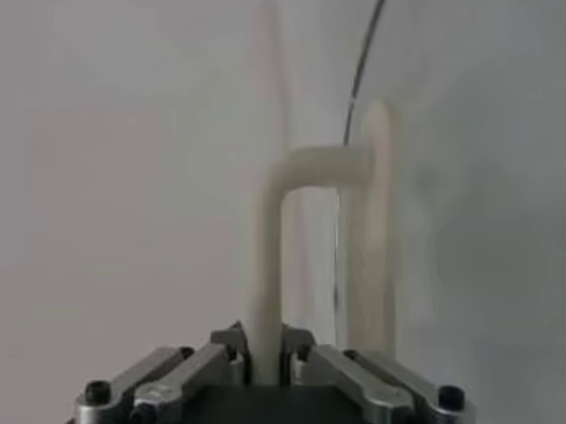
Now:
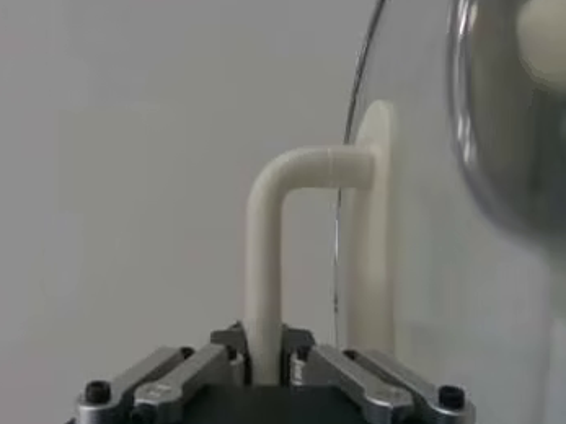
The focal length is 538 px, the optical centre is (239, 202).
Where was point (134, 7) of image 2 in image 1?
out of view
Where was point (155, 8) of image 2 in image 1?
out of view
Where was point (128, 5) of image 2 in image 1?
out of view
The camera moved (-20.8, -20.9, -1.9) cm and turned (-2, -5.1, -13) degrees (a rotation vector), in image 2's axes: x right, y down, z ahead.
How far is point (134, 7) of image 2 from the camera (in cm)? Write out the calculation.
In image 1: out of view, so can't triangulate
Depth by eye ≈ 56.0 cm
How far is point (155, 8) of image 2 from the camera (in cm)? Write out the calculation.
In image 1: out of view, so can't triangulate
Depth by eye ≈ 56.1 cm
